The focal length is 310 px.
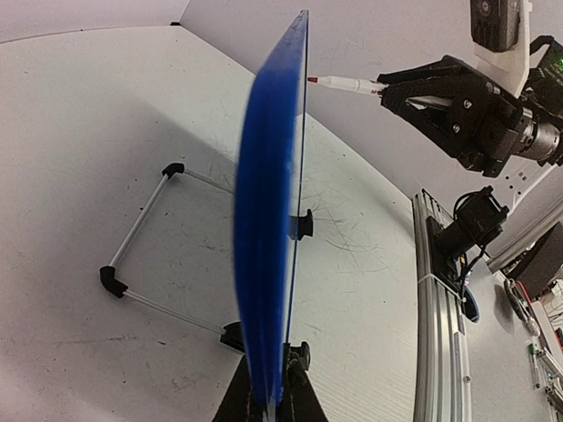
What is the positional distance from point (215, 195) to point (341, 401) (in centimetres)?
24.2

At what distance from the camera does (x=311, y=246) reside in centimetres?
35.8

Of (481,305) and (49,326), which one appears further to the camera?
(481,305)

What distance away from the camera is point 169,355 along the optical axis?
7.52 inches

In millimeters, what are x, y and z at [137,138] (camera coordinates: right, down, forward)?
(-161, -81, 315)

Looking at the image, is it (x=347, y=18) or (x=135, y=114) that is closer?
(x=135, y=114)

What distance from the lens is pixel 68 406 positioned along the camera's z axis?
12.9 centimetres

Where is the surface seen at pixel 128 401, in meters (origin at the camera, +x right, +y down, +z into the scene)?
(-0.095, 0.121, 0.153)

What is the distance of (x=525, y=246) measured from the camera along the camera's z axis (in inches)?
25.87

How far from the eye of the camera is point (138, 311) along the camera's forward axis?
0.655ft

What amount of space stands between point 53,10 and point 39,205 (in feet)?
1.311

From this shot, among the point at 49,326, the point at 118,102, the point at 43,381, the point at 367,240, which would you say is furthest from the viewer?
the point at 367,240

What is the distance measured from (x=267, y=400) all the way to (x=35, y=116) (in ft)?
1.134

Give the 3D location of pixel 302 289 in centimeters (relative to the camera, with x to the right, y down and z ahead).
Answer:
(2.1, 7.9, 30.5)

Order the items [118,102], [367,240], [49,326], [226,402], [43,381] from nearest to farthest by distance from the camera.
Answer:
[226,402], [43,381], [49,326], [118,102], [367,240]

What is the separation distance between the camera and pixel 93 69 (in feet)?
1.150

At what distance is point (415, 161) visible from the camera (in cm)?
66.3

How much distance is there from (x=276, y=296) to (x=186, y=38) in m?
0.727

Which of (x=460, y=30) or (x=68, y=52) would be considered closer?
(x=68, y=52)

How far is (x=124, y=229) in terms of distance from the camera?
23.5 centimetres

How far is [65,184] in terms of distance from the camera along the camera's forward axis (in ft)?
0.741

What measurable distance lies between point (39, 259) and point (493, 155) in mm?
341

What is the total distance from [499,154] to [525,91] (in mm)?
85
